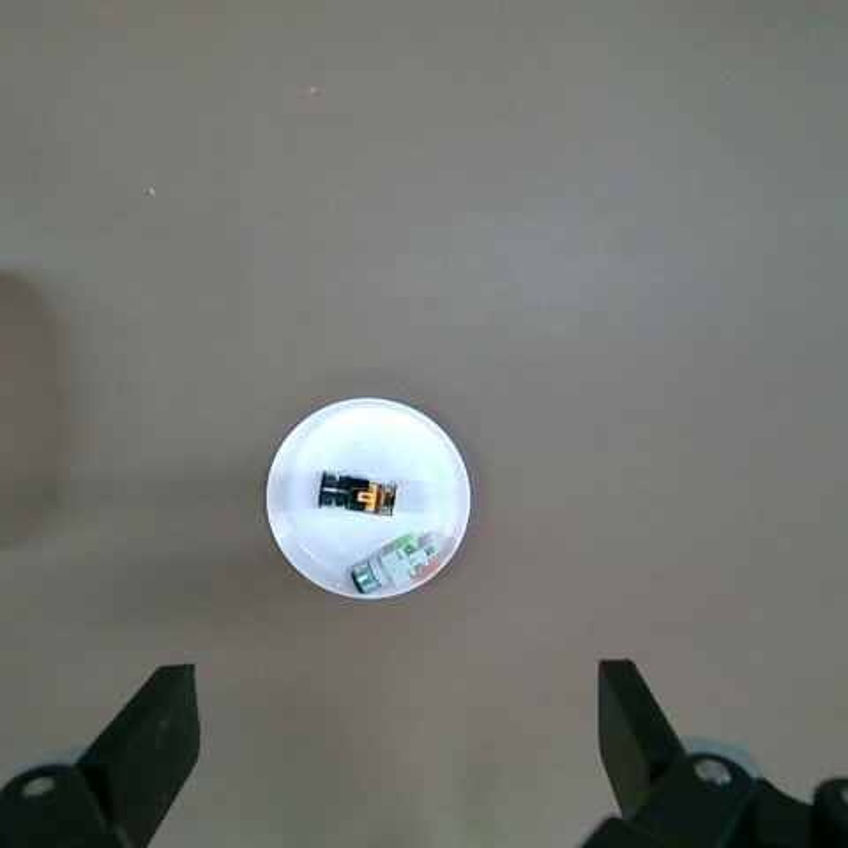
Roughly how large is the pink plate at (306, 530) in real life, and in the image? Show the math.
Physical size: about 18.4 cm
Edges: (268, 487), (468, 510)
Size in pixels = sqrt((468 - 268)^2 + (510 - 487)^2) = 201 px
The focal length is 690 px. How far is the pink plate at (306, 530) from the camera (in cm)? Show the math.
Depth = focal length * physical size / size in pixels = 690 * 18.4 / 201 = 63.2 cm
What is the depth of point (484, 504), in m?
0.644
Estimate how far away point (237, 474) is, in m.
0.636
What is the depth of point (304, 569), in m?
0.630
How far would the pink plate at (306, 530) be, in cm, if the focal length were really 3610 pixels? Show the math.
Depth = focal length * physical size / size in pixels = 3610 * 18.4 / 201 = 330.5 cm
